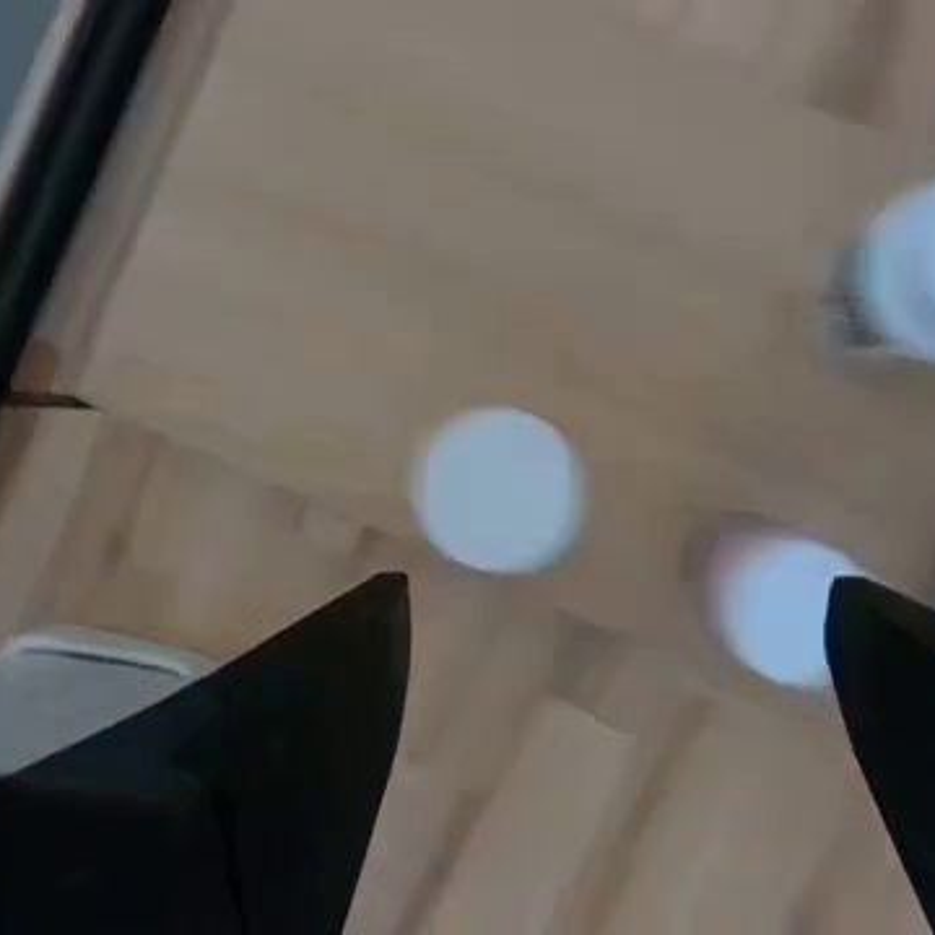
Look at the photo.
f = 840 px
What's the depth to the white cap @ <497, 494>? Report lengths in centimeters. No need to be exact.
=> 23 centimeters.
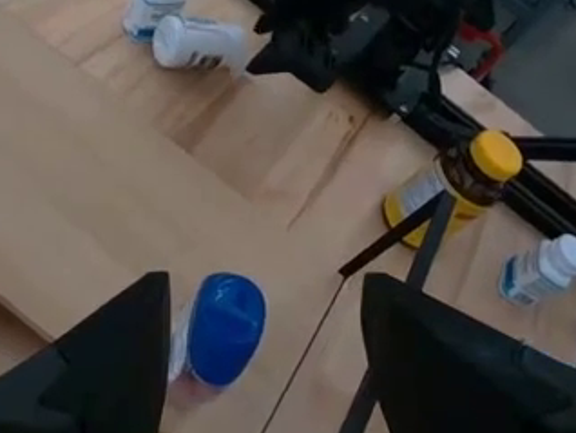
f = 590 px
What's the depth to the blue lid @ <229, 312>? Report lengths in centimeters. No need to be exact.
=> 33 centimeters.
